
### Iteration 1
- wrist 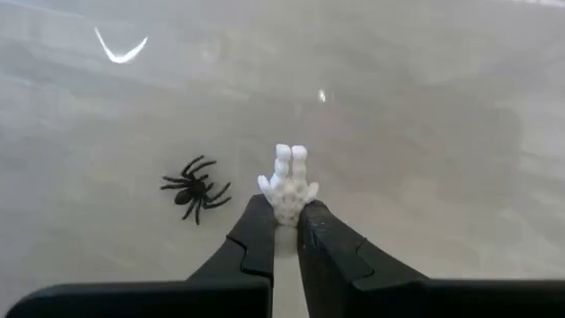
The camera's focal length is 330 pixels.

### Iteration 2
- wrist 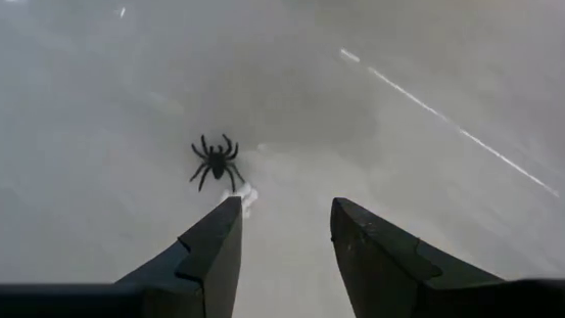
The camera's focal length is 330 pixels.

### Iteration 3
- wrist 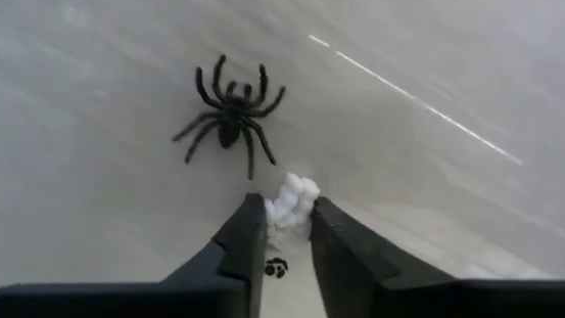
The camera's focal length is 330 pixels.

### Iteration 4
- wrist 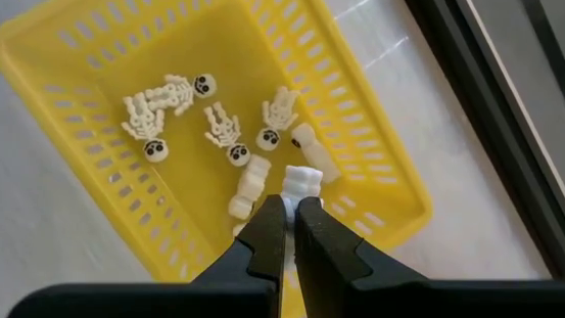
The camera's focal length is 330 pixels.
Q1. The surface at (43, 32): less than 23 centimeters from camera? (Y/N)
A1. Y

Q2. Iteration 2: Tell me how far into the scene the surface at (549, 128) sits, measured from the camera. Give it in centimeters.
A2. That's 18.2 centimeters.

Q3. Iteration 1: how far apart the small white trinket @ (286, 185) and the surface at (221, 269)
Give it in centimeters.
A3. Straight line: 4.6 centimeters.

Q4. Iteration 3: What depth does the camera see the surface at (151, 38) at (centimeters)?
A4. Estimated at 8.7 centimeters.

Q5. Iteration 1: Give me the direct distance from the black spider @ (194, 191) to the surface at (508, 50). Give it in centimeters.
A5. Looks like 12.9 centimeters.

